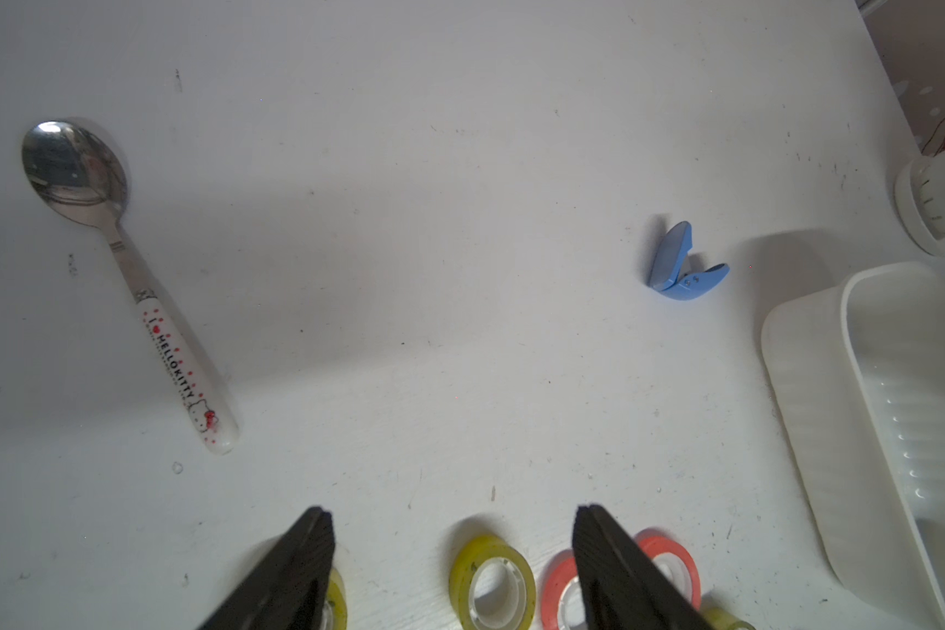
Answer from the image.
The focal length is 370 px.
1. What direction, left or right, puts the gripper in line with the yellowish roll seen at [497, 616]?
right
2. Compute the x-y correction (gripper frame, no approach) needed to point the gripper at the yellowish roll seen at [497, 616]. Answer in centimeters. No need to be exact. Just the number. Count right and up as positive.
2, -15
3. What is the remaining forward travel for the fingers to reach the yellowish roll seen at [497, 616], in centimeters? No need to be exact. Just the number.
5
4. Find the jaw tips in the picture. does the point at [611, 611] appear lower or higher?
lower
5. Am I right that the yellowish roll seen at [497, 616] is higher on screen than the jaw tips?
no
